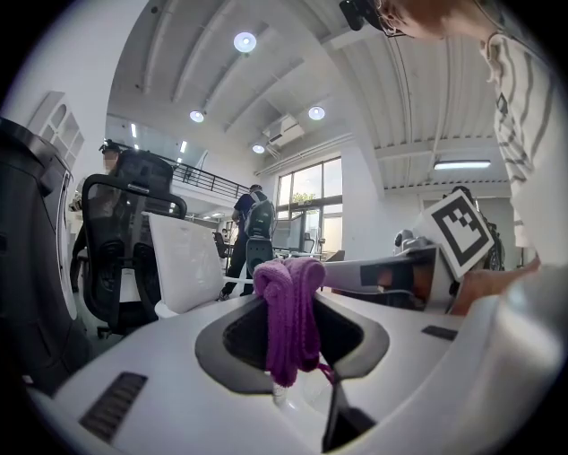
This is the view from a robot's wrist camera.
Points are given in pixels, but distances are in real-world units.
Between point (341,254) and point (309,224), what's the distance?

About 3.64 meters.

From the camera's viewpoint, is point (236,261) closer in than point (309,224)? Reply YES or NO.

YES.

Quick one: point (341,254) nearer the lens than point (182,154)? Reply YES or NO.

YES.

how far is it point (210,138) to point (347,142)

About 5.47 meters.

